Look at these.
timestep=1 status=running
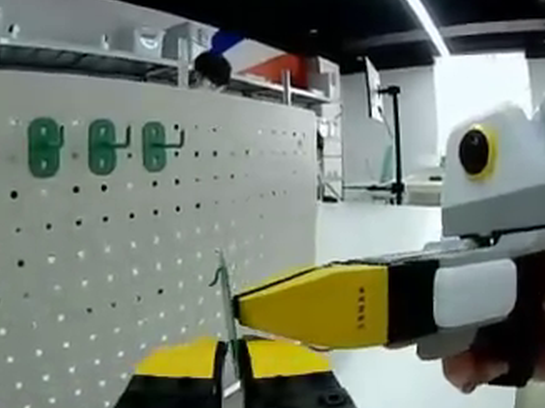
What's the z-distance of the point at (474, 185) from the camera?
0.5 feet
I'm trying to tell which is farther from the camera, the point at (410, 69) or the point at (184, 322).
The point at (410, 69)
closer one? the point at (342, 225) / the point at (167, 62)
The point at (342, 225)
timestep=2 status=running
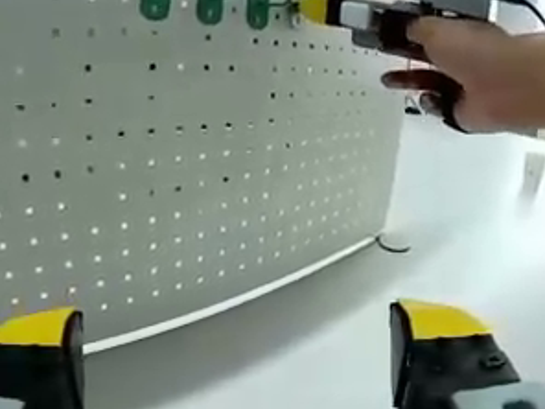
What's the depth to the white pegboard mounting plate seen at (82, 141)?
0.8 feet
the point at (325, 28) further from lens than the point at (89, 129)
Yes
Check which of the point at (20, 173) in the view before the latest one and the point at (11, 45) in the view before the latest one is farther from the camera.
The point at (11, 45) in the view before the latest one
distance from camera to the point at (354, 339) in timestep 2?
1.3 feet
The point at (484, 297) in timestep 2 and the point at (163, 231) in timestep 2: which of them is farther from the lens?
The point at (484, 297) in timestep 2
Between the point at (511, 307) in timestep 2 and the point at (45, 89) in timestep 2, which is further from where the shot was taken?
The point at (511, 307) in timestep 2
